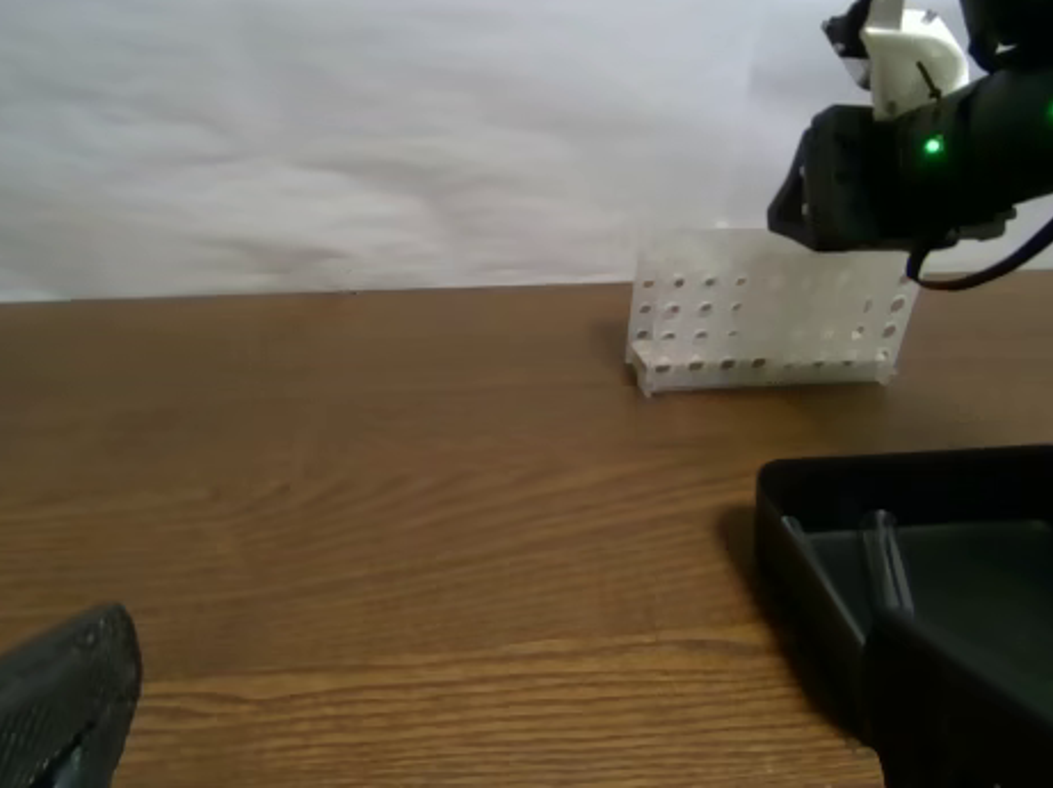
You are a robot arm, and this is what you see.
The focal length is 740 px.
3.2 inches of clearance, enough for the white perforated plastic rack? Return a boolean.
false
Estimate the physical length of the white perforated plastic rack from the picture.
7.3 inches
